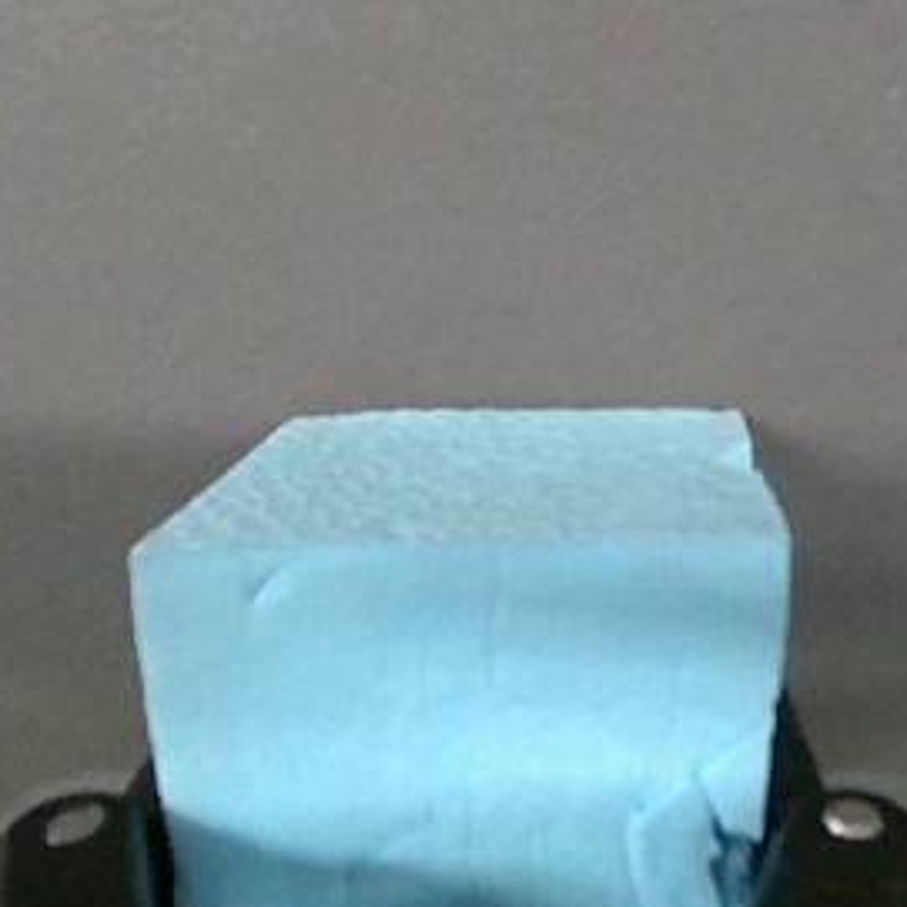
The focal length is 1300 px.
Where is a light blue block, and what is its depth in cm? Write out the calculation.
Position in the image: (463, 654)
Opposite edges: (152, 737), (768, 737)
Apparent span = 768 − 152 = 616 px
Actual span ≈ 5.5 cm
Depth = focal length × actual span / apparent span = 1300 × 5.5 / 616 = 11.6 cm
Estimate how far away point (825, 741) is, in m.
0.17
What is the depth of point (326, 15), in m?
0.17
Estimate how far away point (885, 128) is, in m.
0.16
